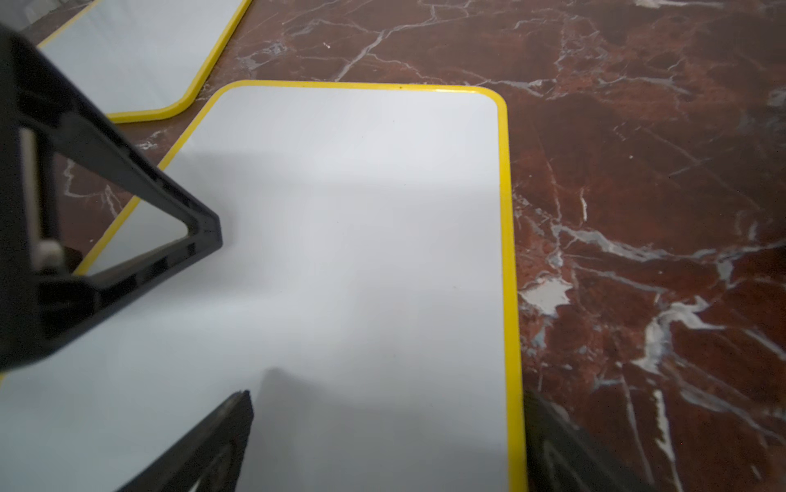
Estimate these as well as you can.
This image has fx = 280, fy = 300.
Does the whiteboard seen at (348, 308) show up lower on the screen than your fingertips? no
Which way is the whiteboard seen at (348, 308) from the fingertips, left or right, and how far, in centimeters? 1.7 cm to the left
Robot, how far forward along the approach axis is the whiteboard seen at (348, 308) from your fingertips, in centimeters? 3.4 cm
